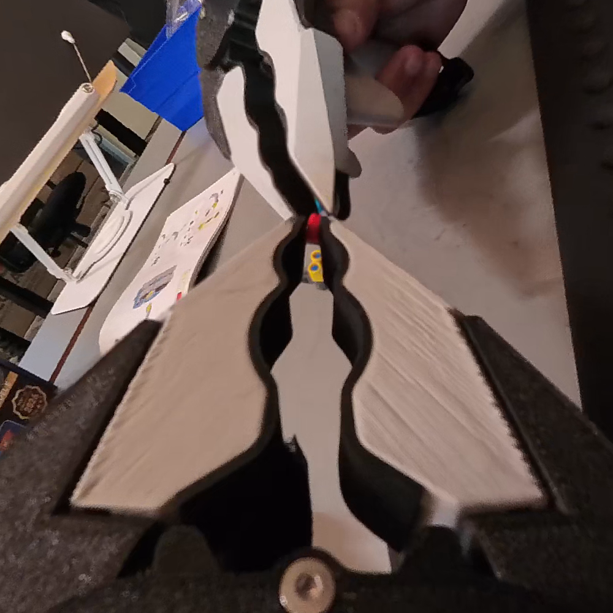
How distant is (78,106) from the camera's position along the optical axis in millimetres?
538

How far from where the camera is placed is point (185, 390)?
8.1cm

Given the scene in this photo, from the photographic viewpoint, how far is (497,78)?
26.0 centimetres

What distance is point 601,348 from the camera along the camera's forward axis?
13.5 cm

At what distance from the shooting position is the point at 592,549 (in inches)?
2.40

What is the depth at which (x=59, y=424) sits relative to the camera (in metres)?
0.076

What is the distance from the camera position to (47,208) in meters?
2.540

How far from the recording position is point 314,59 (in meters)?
0.157

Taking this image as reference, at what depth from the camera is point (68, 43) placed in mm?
571
